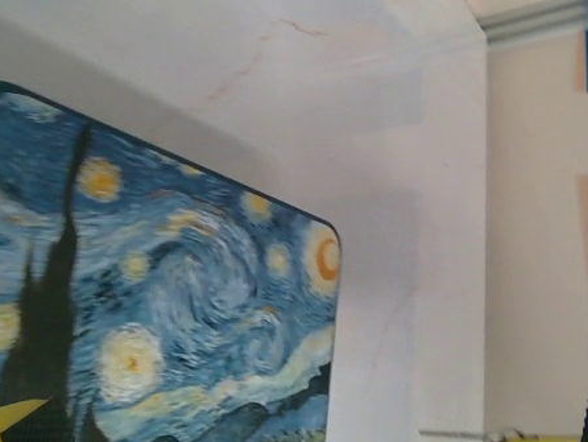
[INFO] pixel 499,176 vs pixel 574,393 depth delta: 106 mm
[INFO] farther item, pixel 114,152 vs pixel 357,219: Pixel 357,219
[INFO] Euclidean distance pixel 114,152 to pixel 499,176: 696 mm
